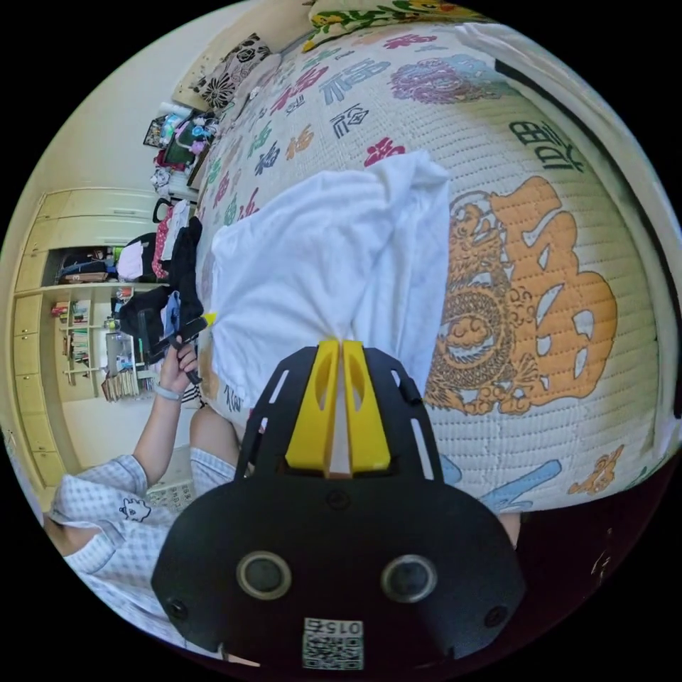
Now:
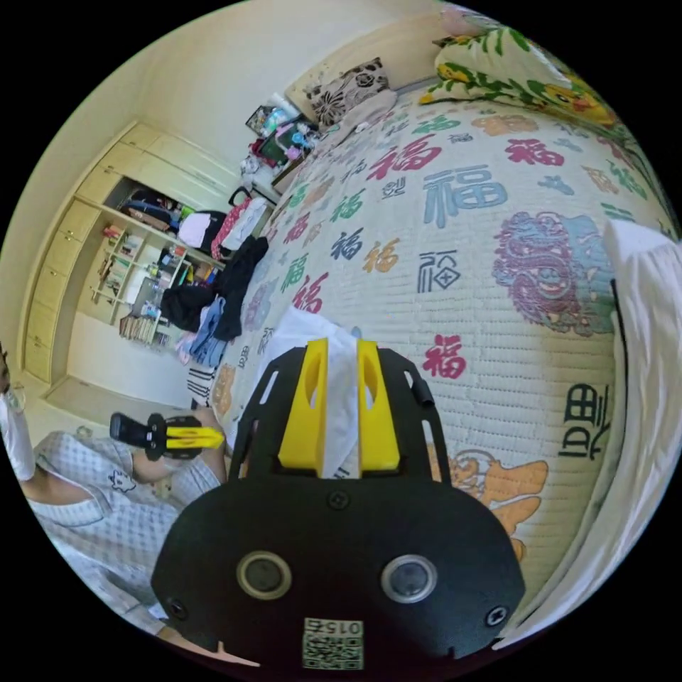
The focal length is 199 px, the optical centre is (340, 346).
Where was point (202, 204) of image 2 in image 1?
[129, 237]
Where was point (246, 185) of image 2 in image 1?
[164, 196]
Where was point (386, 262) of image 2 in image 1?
[304, 142]
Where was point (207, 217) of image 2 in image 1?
[138, 244]
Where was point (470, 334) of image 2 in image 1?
[396, 130]
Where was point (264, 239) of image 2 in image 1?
[195, 219]
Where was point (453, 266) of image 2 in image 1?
[361, 110]
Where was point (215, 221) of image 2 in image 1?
[147, 245]
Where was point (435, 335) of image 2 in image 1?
[366, 150]
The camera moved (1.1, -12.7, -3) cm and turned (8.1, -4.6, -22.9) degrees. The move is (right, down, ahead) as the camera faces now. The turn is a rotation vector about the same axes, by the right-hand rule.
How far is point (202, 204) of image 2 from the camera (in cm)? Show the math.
Same point in image 1: (129, 237)
Lens distortion: too large to triangulate
Depth by eye ≈ 143.4 cm
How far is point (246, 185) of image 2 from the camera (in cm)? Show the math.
Same point in image 1: (164, 196)
Lens distortion: too large to triangulate
Depth by eye ≈ 126.3 cm
